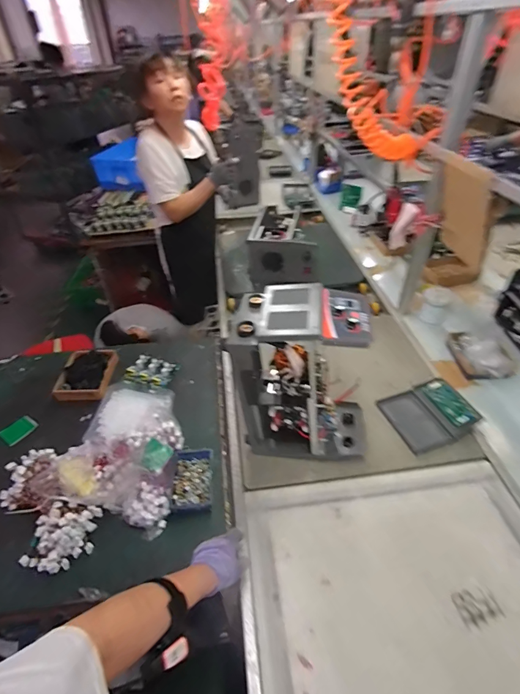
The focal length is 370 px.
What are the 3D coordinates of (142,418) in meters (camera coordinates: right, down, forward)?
(-0.312, 0.190, 0.983)

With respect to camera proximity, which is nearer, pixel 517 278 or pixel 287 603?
pixel 287 603

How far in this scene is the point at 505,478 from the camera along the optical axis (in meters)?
0.860

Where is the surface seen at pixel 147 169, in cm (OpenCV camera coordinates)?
(-44.1, -69.5, 144.6)

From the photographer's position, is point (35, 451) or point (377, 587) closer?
point (377, 587)

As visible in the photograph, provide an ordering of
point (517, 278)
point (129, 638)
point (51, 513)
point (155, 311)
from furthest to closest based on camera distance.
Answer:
1. point (155, 311)
2. point (517, 278)
3. point (51, 513)
4. point (129, 638)

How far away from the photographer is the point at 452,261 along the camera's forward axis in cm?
151.9

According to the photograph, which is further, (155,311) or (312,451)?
(155,311)

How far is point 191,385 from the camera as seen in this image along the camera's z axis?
112.5 cm

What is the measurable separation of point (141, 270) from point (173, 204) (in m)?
0.870

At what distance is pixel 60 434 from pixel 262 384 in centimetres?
58.4

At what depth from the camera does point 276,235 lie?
4.893 ft

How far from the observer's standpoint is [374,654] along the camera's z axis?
2.091 feet

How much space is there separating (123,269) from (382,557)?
2.044 m

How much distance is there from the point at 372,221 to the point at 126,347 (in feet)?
4.421

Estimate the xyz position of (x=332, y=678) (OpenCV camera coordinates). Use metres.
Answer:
(0.121, 0.551, 0.616)

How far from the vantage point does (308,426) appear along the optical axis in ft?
2.855

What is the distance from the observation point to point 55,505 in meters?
0.782

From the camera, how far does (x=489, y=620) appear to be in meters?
0.662

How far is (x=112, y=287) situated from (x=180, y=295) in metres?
0.762

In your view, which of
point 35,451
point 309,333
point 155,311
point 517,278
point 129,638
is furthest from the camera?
point 155,311

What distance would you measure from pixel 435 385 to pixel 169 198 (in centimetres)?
120.1

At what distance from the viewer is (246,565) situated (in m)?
0.684
